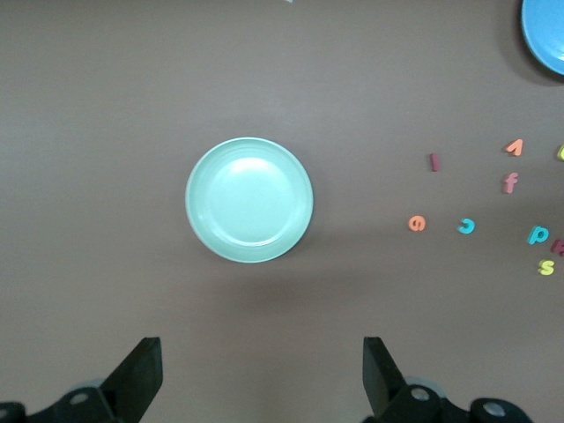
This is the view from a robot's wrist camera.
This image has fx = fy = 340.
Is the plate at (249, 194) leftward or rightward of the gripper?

Left for the plate at (249, 194).

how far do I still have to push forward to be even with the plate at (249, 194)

It's 15.7 inches.

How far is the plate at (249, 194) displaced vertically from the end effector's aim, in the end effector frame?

A correction of 2.4 inches up.

